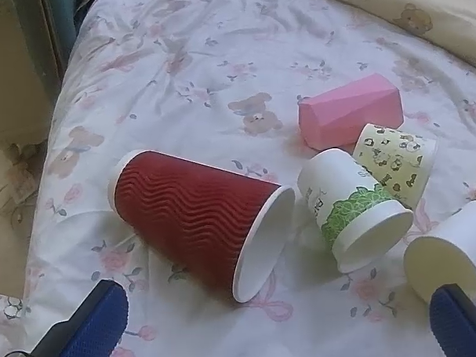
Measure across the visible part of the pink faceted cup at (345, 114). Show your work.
True size ≈ 11.0 cm
Edges: (300, 131), (400, 95)
Size in pixels = sqrt((400 - 300)^2 + (131 - 95)^2) = 106 px
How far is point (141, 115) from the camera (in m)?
0.34
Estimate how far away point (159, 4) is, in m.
0.52
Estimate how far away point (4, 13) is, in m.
0.49
